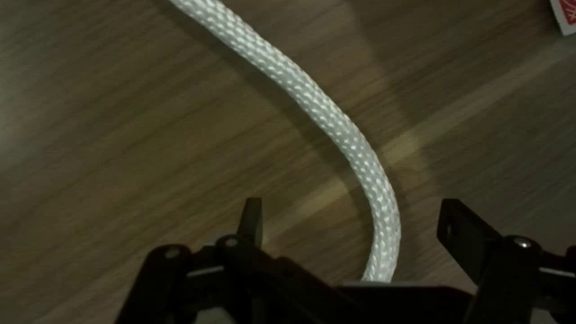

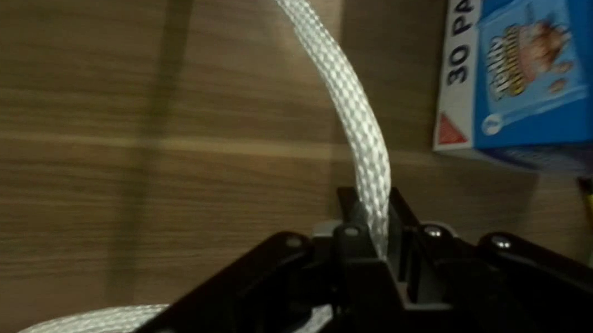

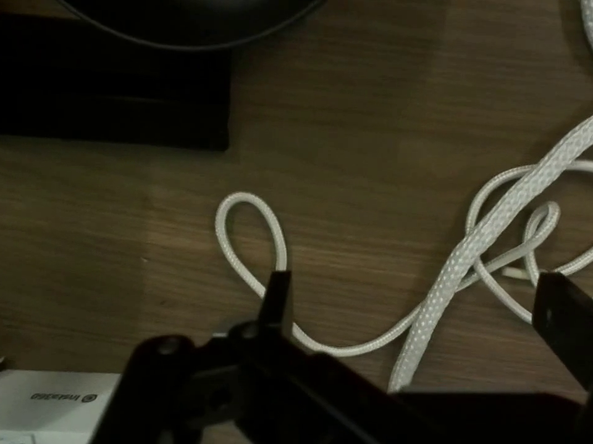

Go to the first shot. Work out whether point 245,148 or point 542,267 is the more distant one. Point 245,148 is further.
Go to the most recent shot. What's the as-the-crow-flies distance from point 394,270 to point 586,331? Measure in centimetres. Approximately 16.4 cm.
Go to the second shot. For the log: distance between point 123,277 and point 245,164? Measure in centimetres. They're about 10.3 cm apart.
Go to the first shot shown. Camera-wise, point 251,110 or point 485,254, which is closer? Pretty sure it's point 485,254.
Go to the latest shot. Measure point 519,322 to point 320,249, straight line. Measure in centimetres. approx 14.0 cm
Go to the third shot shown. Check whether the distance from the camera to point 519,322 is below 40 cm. Yes.
